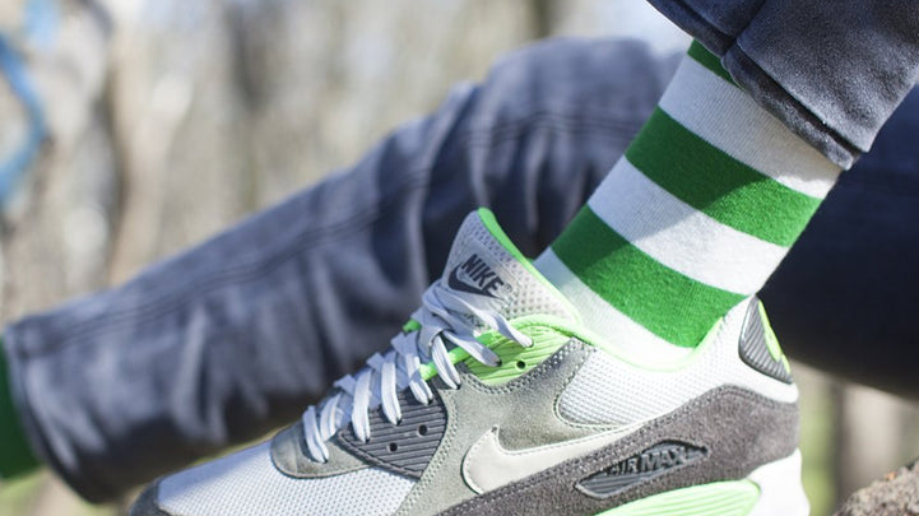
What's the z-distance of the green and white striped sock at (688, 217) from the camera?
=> 814mm
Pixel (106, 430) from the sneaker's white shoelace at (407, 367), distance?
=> 211mm
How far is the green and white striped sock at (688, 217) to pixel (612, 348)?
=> 65mm
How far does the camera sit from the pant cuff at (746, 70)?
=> 775mm
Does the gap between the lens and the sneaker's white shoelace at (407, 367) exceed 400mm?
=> yes
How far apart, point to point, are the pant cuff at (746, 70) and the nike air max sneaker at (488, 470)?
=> 200mm
